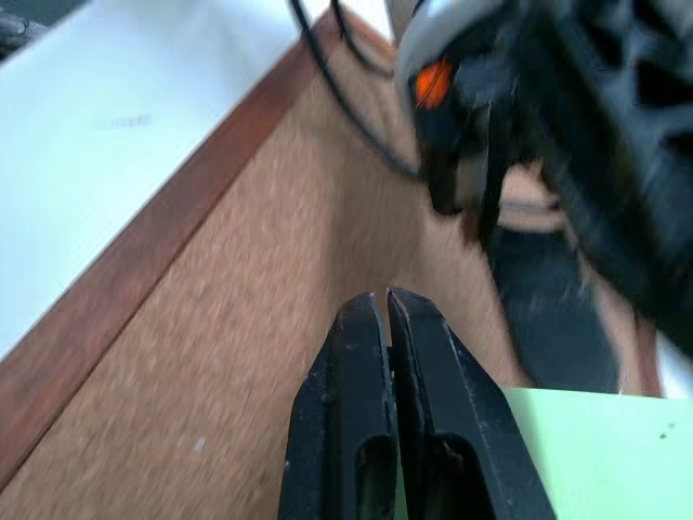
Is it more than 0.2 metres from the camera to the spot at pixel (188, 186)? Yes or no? no
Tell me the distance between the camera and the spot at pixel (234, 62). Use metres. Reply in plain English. Roughly 0.197 metres.
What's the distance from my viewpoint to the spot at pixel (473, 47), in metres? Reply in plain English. Maybe 0.104 metres.
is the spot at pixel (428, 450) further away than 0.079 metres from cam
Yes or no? no
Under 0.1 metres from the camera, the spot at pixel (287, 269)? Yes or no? no
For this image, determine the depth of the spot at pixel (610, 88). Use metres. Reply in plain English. Roughly 0.071 metres.
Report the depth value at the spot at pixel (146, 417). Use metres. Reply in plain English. Roughly 0.112 metres.
